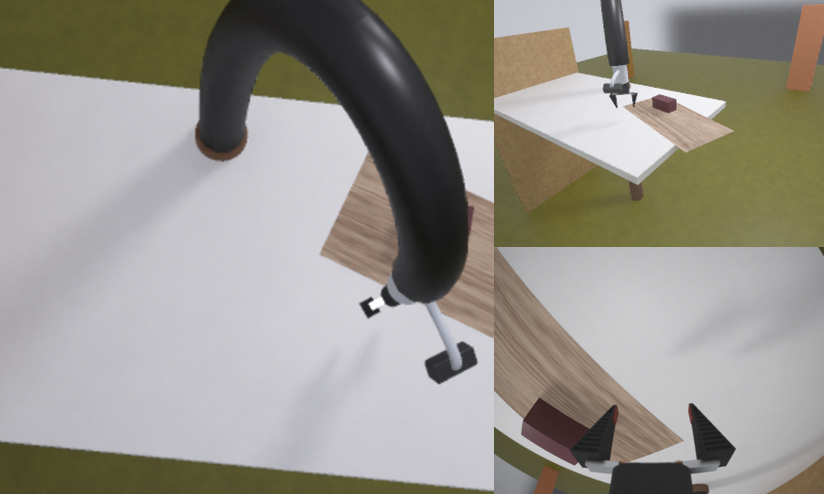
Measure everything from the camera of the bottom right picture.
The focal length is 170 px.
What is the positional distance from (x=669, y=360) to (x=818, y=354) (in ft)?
0.745

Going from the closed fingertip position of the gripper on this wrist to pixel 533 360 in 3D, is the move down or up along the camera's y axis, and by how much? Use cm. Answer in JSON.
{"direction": "up", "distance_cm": 4.7}

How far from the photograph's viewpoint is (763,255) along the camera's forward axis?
11.6cm

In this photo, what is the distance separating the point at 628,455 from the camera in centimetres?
27.8

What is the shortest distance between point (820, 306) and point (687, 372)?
20.2 cm

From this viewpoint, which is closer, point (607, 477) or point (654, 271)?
point (654, 271)

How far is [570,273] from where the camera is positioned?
128 millimetres

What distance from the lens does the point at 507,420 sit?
250 mm

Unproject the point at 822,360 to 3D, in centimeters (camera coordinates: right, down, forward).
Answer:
(25.6, -1.6, 17.6)

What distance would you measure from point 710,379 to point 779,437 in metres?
0.242

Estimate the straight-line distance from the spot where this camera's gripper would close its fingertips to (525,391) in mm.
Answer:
207

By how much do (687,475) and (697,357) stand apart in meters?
0.121

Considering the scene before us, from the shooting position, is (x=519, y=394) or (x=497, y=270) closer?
(x=497, y=270)

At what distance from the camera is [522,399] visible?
0.212m

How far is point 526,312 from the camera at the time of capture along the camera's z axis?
14.4 centimetres

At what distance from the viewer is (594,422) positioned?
0.758 feet

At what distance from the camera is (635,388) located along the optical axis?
0.649 feet

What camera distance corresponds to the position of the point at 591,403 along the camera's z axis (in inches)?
8.27

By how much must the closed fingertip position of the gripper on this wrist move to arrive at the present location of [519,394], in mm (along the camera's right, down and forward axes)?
(-218, 3, 55)

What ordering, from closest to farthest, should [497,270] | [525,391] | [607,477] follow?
[497,270] → [525,391] → [607,477]

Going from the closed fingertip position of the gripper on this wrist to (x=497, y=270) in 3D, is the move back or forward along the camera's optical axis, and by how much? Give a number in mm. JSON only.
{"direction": "back", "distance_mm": 42}

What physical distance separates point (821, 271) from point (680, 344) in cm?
21.0

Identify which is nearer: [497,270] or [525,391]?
[497,270]

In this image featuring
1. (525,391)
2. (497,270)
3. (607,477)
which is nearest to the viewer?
(497,270)

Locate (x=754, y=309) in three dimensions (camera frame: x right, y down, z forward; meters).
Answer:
(0.098, -0.063, 0.147)

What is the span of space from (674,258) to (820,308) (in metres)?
0.196

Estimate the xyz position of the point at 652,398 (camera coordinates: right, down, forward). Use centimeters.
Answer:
(-0.8, 3.4, 20.6)
